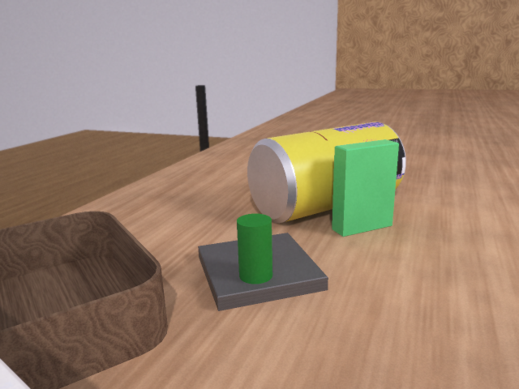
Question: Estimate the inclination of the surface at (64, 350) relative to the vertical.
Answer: 0 degrees

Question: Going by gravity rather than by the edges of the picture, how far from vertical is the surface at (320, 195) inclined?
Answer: 13 degrees

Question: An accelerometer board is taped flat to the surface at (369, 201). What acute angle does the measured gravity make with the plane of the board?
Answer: 0 degrees

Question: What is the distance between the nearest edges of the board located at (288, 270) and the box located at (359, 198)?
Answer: 4.0 centimeters

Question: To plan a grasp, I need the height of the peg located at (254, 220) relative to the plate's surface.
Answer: 3.4 centimeters

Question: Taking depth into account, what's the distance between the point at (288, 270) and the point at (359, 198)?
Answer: 8.8 centimeters

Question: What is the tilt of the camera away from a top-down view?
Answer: 71 degrees

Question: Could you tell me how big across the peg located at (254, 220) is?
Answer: 1.9 centimeters

